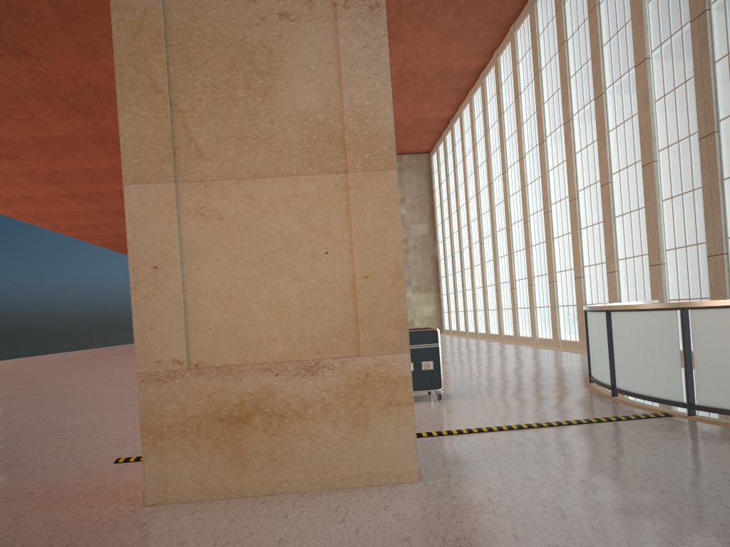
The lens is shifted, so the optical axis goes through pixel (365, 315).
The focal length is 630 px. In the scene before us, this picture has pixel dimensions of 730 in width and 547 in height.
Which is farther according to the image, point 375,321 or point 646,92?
point 646,92

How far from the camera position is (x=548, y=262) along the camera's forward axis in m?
31.8

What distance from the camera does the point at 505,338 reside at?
40.5 m

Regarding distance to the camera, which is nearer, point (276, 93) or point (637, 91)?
point (276, 93)

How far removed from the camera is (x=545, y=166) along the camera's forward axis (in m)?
31.4

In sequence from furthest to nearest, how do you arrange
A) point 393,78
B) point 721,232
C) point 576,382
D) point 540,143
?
point 393,78 > point 540,143 > point 721,232 > point 576,382

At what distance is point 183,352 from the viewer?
6.93 meters

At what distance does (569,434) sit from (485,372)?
30.6 feet

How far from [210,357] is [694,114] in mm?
18145

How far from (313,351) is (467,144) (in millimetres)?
43087

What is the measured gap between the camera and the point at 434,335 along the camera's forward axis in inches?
525

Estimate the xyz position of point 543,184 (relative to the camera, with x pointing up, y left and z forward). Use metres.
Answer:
(6.55, -8.99, 31.76)

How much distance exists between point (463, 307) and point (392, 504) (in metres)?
46.1

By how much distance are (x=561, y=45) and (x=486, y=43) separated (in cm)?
952

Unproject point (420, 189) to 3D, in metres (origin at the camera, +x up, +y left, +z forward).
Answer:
(12.28, -5.39, 61.59)

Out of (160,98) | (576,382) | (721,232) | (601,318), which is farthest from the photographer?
(721,232)

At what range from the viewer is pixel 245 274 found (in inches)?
276

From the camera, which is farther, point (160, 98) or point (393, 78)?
point (393, 78)

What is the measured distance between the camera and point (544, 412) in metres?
11.0

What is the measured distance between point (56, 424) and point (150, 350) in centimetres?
857

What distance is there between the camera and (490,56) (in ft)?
128

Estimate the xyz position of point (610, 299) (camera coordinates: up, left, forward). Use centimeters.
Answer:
(61, -984, 2529)

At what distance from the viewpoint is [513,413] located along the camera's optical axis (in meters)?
11.1
